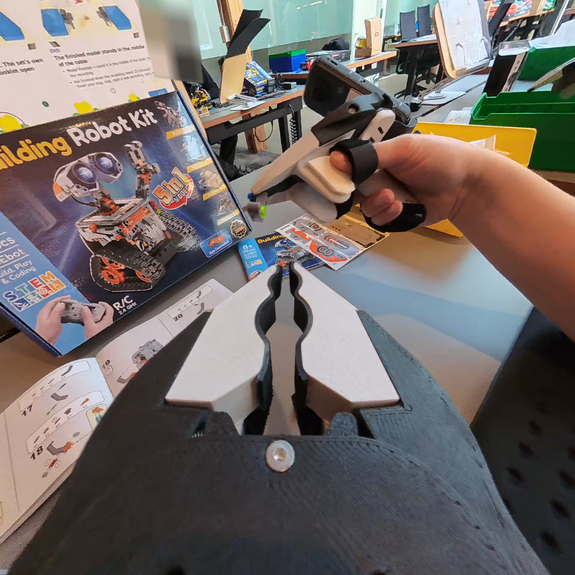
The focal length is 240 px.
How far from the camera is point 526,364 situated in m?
0.223

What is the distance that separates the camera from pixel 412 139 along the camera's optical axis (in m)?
0.189

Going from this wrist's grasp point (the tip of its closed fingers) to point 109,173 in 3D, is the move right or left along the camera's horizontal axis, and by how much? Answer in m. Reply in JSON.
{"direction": "left", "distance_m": 0.222}

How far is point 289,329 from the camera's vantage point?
0.306m

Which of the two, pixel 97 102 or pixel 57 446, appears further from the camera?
pixel 97 102

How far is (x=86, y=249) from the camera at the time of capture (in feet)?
0.971

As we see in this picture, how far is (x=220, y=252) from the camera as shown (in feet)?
1.450

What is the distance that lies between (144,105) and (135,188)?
0.108 meters

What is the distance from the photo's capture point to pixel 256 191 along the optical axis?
0.188m

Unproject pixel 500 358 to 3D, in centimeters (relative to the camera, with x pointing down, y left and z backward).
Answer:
(7.3, -21.9, -24.8)

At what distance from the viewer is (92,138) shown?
11.35 inches

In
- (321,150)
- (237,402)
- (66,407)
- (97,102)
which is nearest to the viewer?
(237,402)

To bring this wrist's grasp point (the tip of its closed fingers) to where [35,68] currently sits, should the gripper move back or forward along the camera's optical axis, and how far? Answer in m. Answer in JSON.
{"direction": "forward", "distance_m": 0.149}

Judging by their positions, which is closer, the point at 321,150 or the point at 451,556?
the point at 451,556

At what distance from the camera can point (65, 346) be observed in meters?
0.295

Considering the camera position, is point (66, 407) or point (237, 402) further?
point (66, 407)

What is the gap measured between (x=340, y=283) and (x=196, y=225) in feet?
0.777

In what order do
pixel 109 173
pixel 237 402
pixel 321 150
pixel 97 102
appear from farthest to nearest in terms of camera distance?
pixel 97 102
pixel 109 173
pixel 321 150
pixel 237 402

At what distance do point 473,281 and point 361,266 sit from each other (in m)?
0.145

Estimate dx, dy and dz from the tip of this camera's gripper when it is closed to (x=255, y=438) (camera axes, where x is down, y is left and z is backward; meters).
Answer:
(0.047, 0.007, 0.100)

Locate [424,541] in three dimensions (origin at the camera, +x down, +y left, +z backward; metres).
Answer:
(0.042, -0.022, -0.040)

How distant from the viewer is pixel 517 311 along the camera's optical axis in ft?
0.929

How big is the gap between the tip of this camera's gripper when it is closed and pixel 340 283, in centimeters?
21.3

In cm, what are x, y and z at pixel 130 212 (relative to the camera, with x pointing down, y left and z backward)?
(-9.9, 20.7, -31.9)

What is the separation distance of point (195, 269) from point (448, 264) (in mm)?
380

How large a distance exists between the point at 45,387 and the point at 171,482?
0.340 meters

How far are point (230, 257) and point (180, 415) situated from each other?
0.385 meters
